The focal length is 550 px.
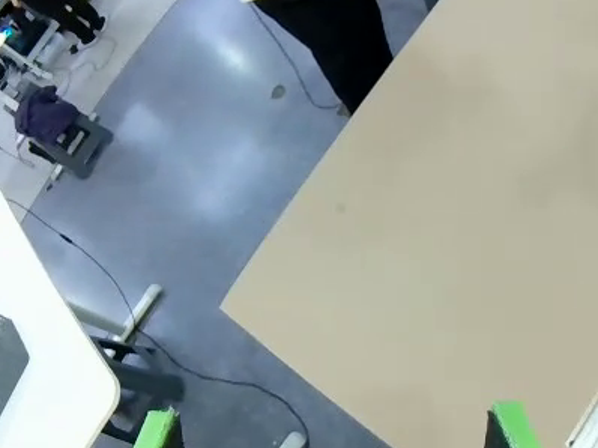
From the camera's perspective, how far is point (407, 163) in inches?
34.69

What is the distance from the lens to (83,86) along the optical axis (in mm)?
3810

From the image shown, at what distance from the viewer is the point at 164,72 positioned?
10.522ft

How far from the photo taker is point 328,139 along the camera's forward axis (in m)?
2.245

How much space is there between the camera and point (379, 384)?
0.738 meters

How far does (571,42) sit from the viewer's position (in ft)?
2.699

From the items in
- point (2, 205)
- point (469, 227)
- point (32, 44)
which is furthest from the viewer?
point (32, 44)

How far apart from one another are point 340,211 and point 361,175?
0.072m

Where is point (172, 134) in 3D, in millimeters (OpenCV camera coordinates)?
(-678, -481, 2844)

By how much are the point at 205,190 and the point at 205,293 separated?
52.7cm

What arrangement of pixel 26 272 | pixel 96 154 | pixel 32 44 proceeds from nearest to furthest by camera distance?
pixel 26 272 < pixel 96 154 < pixel 32 44

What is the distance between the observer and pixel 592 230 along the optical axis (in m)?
0.674

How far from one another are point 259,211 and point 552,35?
1556 millimetres

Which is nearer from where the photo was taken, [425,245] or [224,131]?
[425,245]

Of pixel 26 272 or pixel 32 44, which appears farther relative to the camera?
pixel 32 44

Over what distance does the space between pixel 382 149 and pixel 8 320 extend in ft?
3.428

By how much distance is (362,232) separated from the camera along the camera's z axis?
0.865m

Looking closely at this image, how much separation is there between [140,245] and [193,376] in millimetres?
793

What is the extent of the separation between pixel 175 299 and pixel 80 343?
1166mm

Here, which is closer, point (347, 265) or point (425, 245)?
point (425, 245)

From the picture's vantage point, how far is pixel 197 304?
2.200 meters

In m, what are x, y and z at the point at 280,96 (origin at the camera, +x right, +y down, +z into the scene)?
(-0.092, -0.597, 2.523)

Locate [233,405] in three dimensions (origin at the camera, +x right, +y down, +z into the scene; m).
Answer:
(-0.243, 0.652, 1.896)
